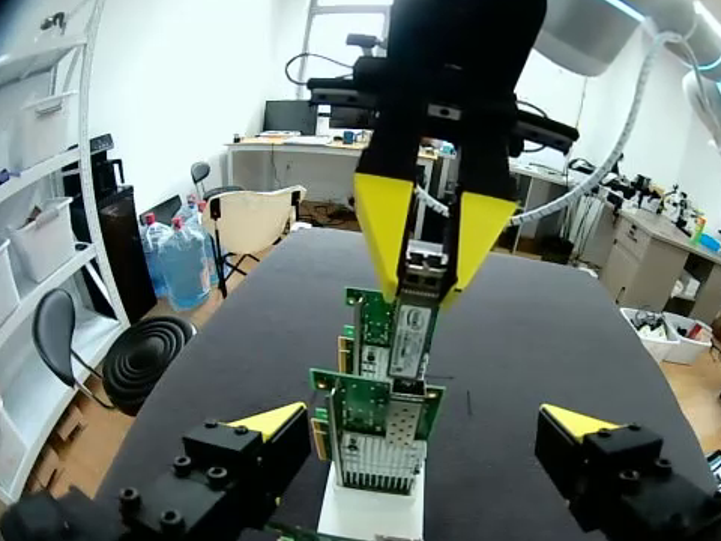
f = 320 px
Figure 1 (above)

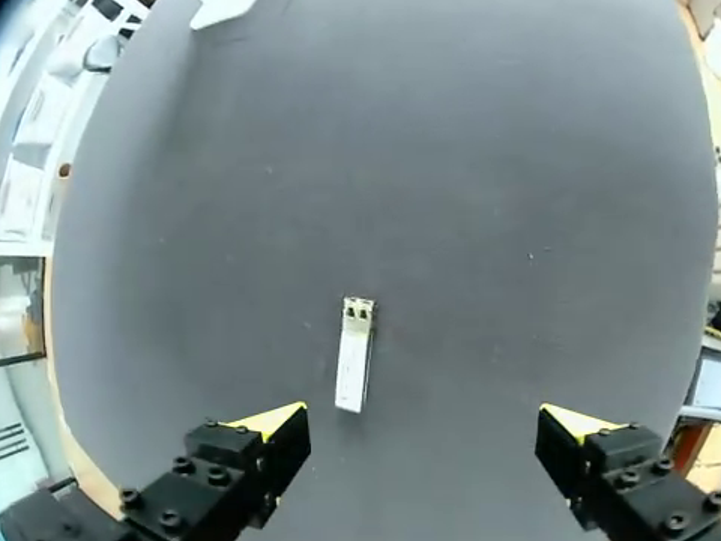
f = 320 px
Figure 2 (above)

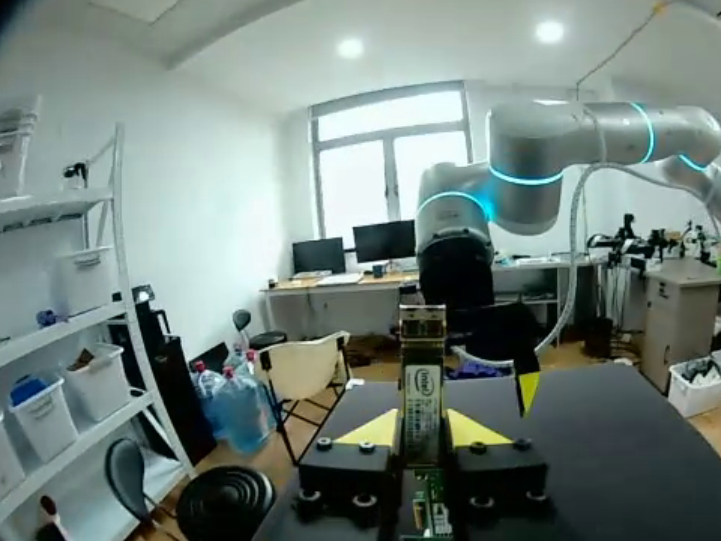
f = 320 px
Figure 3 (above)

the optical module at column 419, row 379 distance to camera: 3.8 inches
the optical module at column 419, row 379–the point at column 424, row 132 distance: 126.7 inches
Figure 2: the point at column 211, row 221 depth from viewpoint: 7.2 inches
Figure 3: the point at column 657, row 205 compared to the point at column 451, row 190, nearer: The point at column 451, row 190
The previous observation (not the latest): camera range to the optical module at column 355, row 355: 5.7 inches
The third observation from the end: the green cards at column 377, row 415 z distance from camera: 6.0 inches
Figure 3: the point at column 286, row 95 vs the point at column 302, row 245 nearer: The point at column 286, row 95
